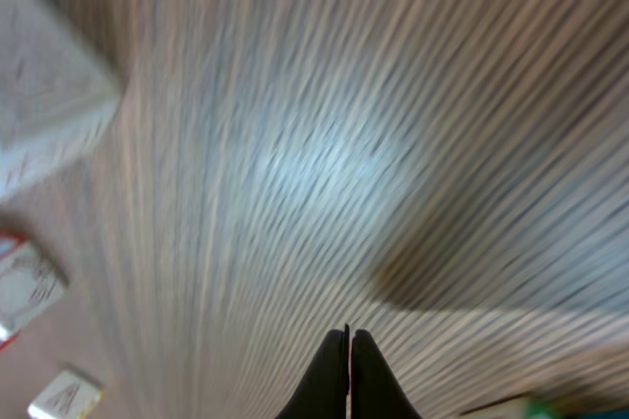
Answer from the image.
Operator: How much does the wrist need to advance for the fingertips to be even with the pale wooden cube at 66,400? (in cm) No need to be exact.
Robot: 11 centimetres
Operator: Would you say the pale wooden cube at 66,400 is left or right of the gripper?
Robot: left
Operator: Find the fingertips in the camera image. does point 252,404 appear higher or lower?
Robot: lower
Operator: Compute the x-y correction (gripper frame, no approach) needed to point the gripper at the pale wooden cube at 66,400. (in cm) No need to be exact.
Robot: left: 20 centimetres, down: 16 centimetres
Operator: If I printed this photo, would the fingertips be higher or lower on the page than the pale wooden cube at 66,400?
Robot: higher
